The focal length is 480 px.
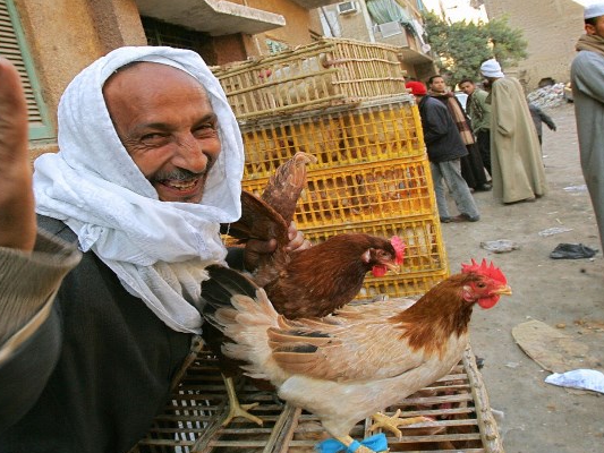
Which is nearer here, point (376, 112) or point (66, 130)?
point (66, 130)

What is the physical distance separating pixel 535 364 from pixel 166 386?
2.90 metres

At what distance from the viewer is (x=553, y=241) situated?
583 cm

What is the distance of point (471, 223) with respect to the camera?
7.26 meters

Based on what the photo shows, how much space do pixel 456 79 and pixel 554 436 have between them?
29134 millimetres

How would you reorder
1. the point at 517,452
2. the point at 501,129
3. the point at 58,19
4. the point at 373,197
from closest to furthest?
the point at 517,452 → the point at 373,197 → the point at 58,19 → the point at 501,129

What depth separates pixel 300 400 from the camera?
1537 millimetres

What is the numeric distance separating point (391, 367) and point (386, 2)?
2565 centimetres

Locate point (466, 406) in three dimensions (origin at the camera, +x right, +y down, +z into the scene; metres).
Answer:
(0.51, 0.56, 1.54)

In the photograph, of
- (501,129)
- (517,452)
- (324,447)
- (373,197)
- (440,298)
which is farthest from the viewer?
(501,129)

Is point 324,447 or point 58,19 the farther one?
point 58,19

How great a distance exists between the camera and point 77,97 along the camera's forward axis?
1477 millimetres

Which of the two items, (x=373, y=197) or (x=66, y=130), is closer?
(x=66, y=130)

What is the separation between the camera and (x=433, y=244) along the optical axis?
3156 millimetres

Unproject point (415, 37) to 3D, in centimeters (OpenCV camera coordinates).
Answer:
(598, -1002, 2547)

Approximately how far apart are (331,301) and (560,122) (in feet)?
57.5

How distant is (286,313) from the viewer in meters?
2.23

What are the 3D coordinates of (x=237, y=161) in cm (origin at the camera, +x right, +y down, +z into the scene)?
(-25, -25, 181)

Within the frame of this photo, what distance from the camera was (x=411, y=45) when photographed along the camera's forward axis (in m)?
24.3

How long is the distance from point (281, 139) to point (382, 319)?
1.81 metres

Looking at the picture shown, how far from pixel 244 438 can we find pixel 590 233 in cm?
561

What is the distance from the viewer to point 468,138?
8487 millimetres

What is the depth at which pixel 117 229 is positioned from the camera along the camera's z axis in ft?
4.42
